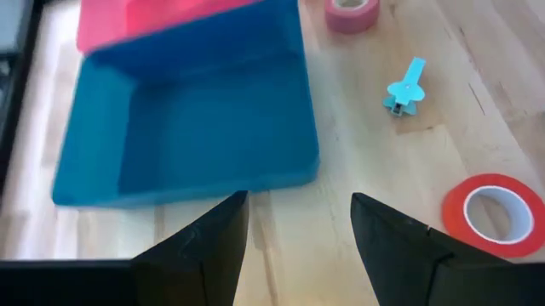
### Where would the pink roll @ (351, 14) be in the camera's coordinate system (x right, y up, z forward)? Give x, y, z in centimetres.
(8.3, 15.4, 29.8)

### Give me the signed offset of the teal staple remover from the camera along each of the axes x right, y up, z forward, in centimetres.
(12.1, 5.7, 25.0)

